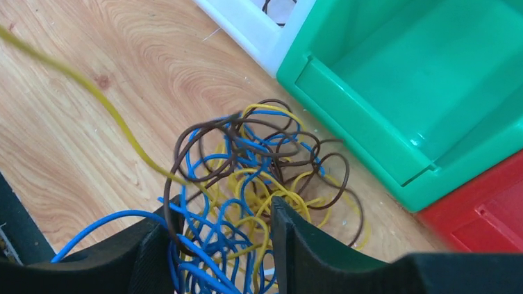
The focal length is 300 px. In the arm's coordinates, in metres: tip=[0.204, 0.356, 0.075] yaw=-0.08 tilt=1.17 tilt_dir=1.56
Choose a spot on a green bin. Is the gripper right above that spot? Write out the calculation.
Green bin: pixel (428, 83)
Spot straight below the gripper: (245, 220)
Offset right in the picture ≈ 0.133 m
Offset up in the picture ≈ 0.094 m
Picture right, in the arm's axes = (cos(yaw), sin(yaw)) = (cos(-0.08), sin(-0.08)) = (0.997, -0.080)
Picture up, in the arm's axes = (-sin(yaw), cos(yaw)) = (0.080, 0.997)
Move = offset right × picture right + offset up × picture up = 0.133 × (0.997, -0.080) + 0.094 × (0.080, 0.997) = (0.140, 0.083) m
Target = tip + move = (0.204, 0.356) + (0.140, 0.083) = (0.344, 0.439) m
Length of the move = √(0.140² + 0.083²) = 0.163 m
Lined up (within 0.02 m)? 0.163 ≥ 0.02, so no
